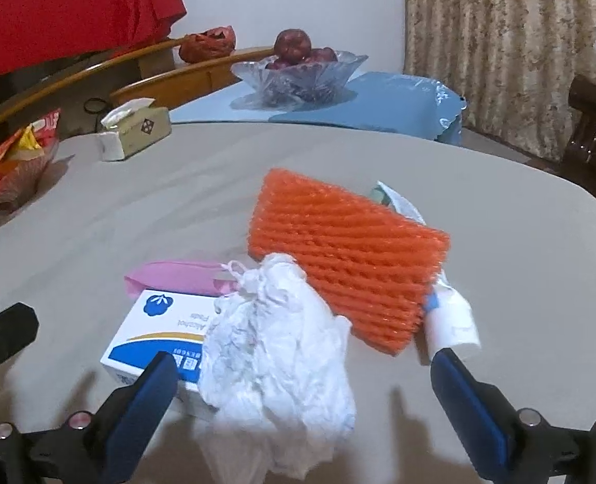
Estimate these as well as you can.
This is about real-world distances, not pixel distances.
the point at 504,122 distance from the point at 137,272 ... 2.234 m
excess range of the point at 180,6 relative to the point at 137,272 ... 0.800 m
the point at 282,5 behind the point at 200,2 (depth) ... 0.238 m
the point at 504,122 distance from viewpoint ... 1.670 m
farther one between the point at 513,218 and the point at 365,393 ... The point at 513,218
